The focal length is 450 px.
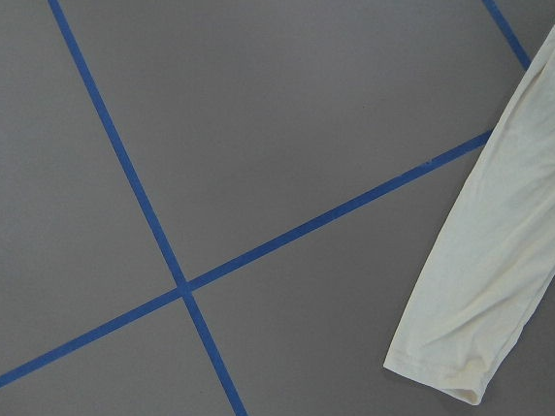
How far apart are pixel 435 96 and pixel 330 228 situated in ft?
0.55

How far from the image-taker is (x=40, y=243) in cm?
44.2

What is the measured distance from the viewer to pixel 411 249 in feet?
1.41

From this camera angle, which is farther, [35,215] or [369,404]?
[35,215]

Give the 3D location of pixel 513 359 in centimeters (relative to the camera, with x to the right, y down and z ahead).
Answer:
(21.5, 13.8, 41.5)

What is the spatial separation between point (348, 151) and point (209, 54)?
174 millimetres

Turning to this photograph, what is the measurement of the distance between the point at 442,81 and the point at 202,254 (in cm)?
29.2

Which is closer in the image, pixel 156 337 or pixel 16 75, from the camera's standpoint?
pixel 156 337

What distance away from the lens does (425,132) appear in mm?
444

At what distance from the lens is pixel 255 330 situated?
425 mm

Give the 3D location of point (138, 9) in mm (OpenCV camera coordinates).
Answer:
(-146, -209, 470)

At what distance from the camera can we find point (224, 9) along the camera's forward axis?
1.532ft

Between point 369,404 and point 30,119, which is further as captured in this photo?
point 30,119

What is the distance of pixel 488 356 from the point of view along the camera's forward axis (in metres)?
0.41

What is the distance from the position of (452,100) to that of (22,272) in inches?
17.93

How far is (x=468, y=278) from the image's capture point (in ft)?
1.38

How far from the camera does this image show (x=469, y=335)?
413mm

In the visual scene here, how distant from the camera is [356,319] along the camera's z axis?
0.42m

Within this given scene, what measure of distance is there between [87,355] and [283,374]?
0.19 m

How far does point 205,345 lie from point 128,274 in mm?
101

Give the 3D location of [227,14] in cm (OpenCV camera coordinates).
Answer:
(-5.2, -20.2, 46.6)
